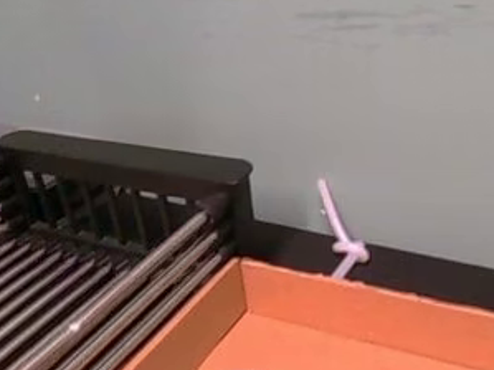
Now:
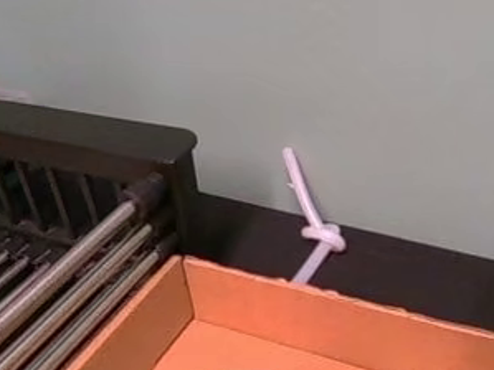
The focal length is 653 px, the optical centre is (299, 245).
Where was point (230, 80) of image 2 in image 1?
[275, 123]
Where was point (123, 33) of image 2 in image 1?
[188, 87]
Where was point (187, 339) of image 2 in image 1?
[241, 326]
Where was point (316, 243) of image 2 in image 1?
[344, 255]
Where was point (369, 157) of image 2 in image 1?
[387, 185]
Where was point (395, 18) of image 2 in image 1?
[407, 74]
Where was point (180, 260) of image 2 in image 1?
[238, 261]
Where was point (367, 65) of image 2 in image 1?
[385, 110]
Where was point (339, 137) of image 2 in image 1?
[363, 169]
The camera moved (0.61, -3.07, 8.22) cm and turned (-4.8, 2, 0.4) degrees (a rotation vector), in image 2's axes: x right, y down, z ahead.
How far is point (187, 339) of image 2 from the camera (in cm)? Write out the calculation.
In image 1: (241, 326)
Lens distortion: small
Without the rotation = (241, 326) rotated by (4.8, -2, -0.4) degrees = (219, 272)
Shift in y = 272 - 339 = -67 px
Pixels from centre = 272 - 245 = 27 px
Depth = (focal length * move down - pixels from centre * move ahead) / shift = (653 * (-3.07) - 27 * 8.22) / (-67) = (-2004.71 - 221.94) / (-67) = -2226.65 / (-67) = 33.2 cm
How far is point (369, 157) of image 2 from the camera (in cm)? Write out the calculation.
In image 1: (387, 185)
Lens distortion: small
Without the rotation = (387, 185) rotated by (4.8, -2, -0.4) degrees = (364, 129)
Shift in y = 129 - 157 = -28 px
Pixels from centre = 129 - 245 = -116 px
Depth = (focal length * move down - pixels from centre * move ahead) / shift = (653 * (-3.07) - (-116) * 8.22) / (-28) = (-2004.71 - (-953.52)) / (-28) = -1051.19 / (-28) = 37.5 cm
